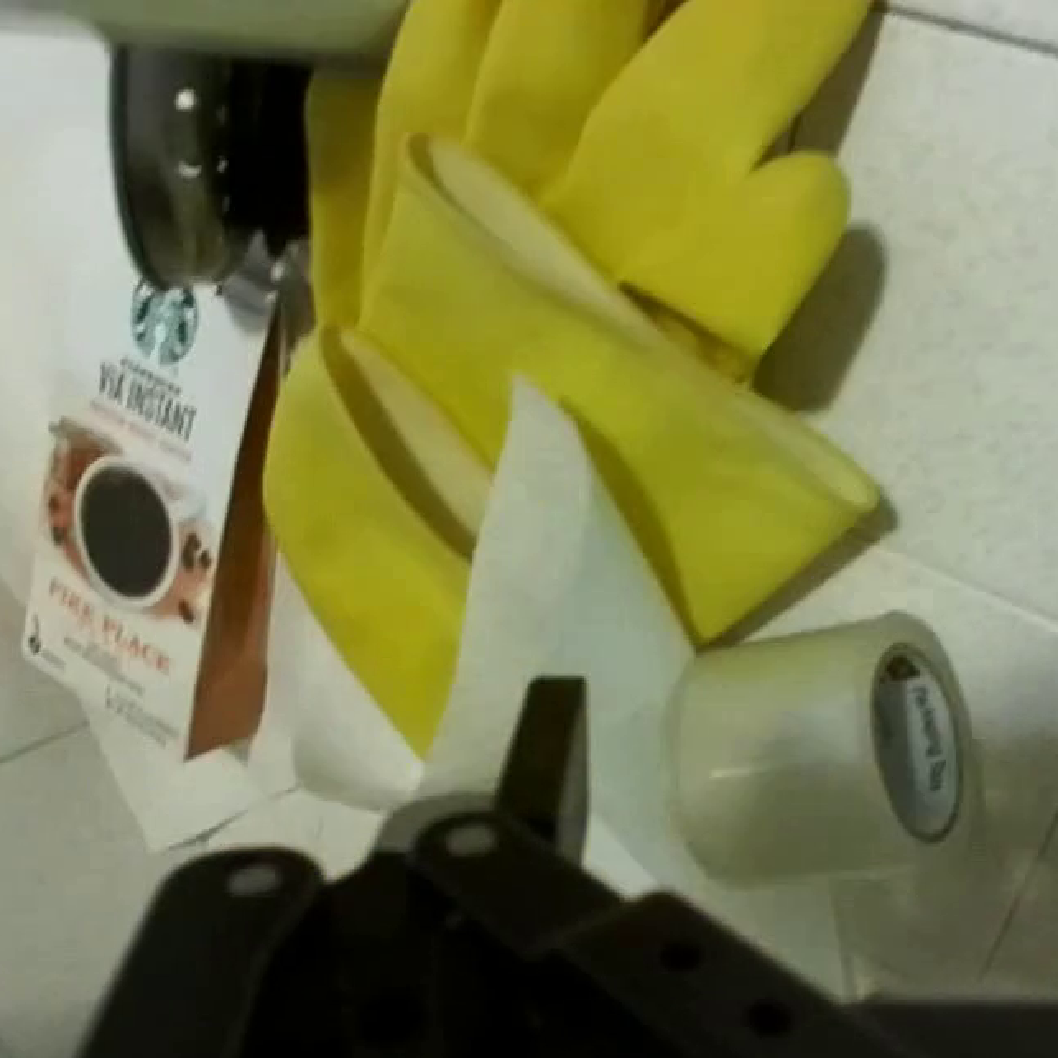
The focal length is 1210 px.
The tissue roll @ x=775, y=765 is roughly 7.0 centimeters across.
Relative to the camera, the tissue roll @ x=775, y=765 sits at a depth of 24.7 centimeters.
distance from the tissue roll @ x=775, y=765 to the coffee packet @ x=125, y=561 is roughly 25.0 centimeters
